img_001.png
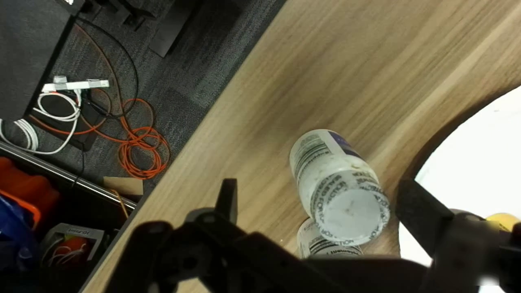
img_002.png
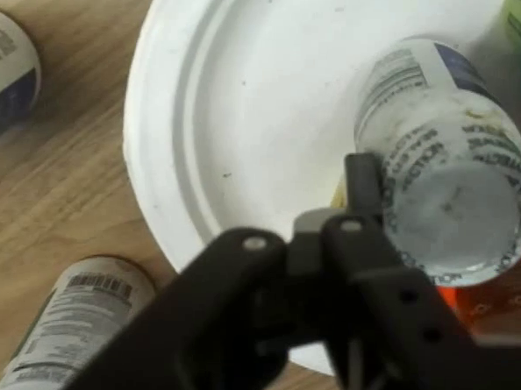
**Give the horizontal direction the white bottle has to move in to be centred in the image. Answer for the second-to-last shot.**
left

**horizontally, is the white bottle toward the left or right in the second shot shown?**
right

